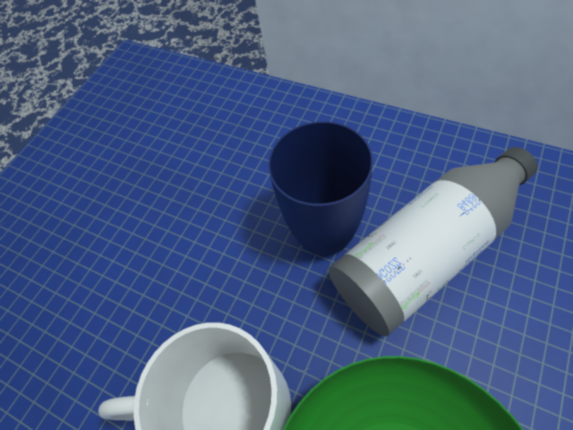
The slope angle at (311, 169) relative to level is 85°.
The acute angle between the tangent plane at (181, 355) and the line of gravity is 0°.
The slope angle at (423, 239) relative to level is 7°.
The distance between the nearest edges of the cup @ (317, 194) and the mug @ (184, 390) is 8.5 centimeters.
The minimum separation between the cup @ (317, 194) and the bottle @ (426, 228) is 0.9 centimeters.
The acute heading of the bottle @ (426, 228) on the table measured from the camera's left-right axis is 38°.
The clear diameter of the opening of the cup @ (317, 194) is 7.0 centimeters.
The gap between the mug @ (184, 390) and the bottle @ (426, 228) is 7.5 centimeters.
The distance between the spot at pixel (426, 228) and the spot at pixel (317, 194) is 11.1 centimeters.
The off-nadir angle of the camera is 30°.
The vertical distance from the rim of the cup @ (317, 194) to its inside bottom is 9.9 centimeters.
